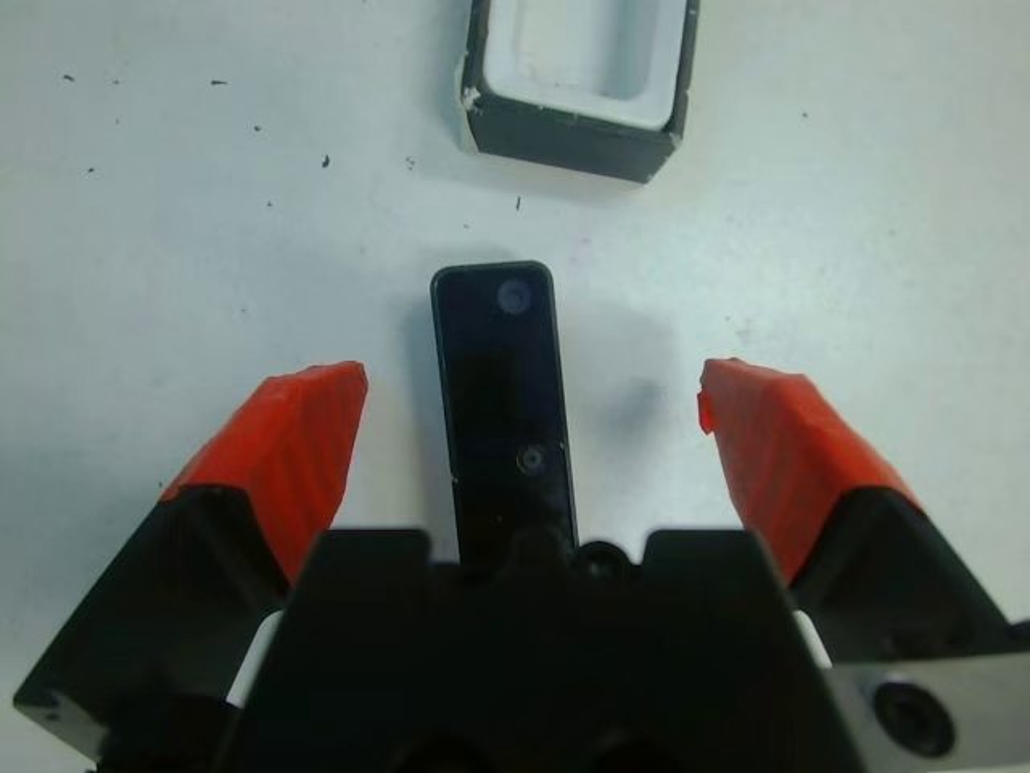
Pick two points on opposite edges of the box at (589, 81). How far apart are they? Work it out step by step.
Real size ≈ 4.8 cm
Endpoints: (457, 64), (687, 94)
Size in the image = √((687 − 457)² + (94 − 64)²) = 232 px
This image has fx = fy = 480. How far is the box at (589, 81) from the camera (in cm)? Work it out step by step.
Distance from the camera = focal length × real size ÷ size in the image = 480 × 4.8 ÷ 232 = 9.9 cm
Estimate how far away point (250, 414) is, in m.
0.08
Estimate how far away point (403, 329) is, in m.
0.12
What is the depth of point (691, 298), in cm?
12.4
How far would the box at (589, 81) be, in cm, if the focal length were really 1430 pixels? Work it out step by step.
Distance from the camera = focal length × real size ÷ size in the image = 1430 × 4.8 ÷ 232 = 29.6 cm
